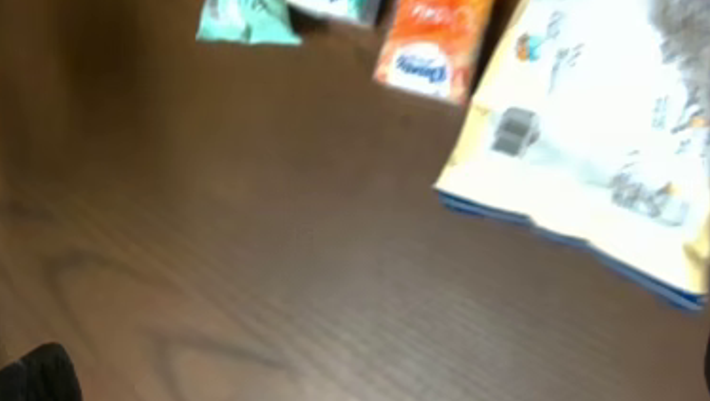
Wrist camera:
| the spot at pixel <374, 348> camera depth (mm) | 360 |
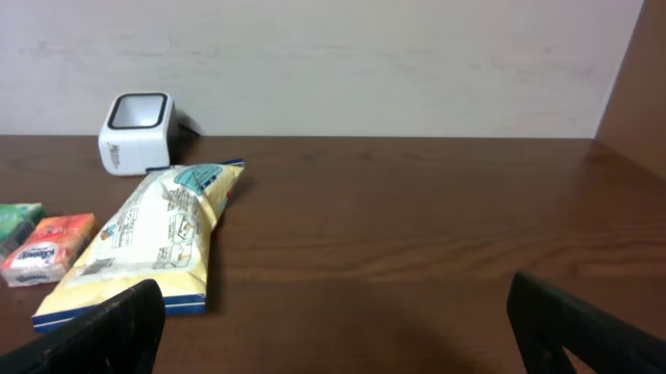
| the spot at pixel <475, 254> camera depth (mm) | 357 |
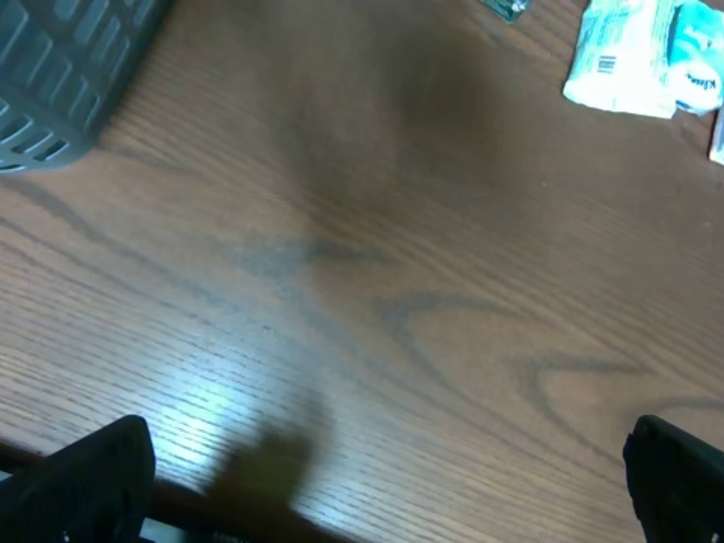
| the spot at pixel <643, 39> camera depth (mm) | 344 |
